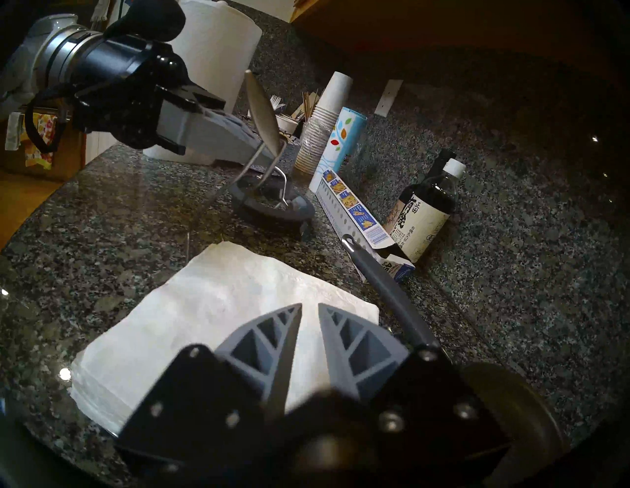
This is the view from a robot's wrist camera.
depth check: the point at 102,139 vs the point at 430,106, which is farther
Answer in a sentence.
Measured from the camera, the farther of the point at 102,139 and the point at 430,106 is the point at 102,139.
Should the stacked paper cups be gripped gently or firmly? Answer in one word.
Gently
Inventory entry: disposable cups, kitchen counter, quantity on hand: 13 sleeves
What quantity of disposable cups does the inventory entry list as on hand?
The entry lists 13 sleeves of disposable cups on hand.
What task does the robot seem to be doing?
It seems to be doing a kitchen task on a countertop, perhaps getting ready to work with the pan or the cloth, though the exact step isn't clear.
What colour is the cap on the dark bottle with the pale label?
The cap on the bottle is white.
